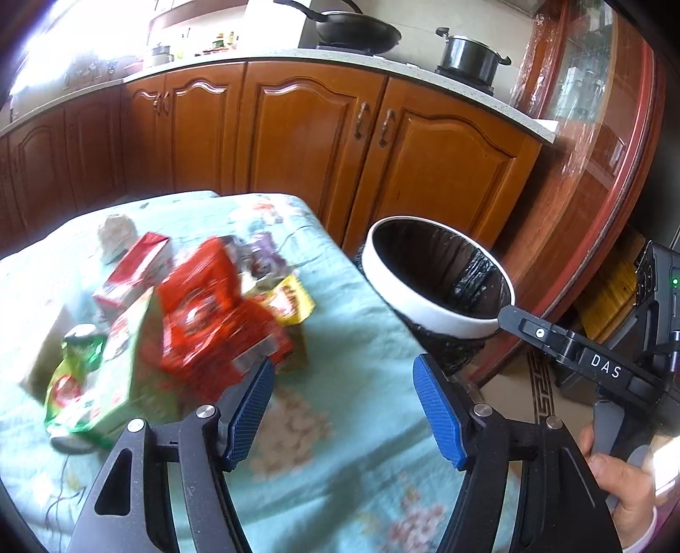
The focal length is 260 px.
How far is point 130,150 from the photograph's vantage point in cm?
82.0

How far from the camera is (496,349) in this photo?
693 millimetres

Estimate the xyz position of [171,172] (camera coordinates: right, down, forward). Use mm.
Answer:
(-671, -460, 835)

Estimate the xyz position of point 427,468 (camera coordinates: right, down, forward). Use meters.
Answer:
(0.064, 0.132, 0.155)

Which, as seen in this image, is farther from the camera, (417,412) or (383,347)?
(383,347)

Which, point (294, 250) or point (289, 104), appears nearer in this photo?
point (294, 250)

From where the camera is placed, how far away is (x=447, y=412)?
0.075 m

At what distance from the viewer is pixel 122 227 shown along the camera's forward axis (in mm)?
222

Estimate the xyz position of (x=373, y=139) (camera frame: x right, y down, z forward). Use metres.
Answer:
(0.095, -0.419, 0.667)

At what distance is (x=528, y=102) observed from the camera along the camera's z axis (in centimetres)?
72.6

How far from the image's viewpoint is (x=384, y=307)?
26.8cm

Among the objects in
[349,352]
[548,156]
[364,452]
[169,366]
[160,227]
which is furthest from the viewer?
[548,156]

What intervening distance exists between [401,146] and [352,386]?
2.219 ft

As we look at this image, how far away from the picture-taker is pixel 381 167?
711 millimetres

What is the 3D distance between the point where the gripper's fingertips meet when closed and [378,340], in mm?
114

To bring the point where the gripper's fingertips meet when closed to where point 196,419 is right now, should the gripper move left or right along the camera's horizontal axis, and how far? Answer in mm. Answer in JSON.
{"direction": "left", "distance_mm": 45}

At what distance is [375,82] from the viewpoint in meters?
0.558

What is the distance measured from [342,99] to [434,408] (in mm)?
780

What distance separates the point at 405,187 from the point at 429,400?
73.7 centimetres

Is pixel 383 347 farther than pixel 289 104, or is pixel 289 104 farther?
pixel 289 104

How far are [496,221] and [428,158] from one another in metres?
0.284

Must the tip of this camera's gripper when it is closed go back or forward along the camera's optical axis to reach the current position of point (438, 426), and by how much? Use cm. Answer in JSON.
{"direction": "back", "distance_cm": 4.9}

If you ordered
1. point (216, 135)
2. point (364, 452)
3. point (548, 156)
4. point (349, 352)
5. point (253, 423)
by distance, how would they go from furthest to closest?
point (216, 135) → point (548, 156) → point (349, 352) → point (364, 452) → point (253, 423)

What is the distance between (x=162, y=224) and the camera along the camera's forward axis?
295 mm

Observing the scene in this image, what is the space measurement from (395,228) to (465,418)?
33.5cm

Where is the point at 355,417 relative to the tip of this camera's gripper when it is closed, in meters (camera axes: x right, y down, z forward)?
(0.012, 0.061, 0.049)

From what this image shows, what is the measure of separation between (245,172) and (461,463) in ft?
3.212
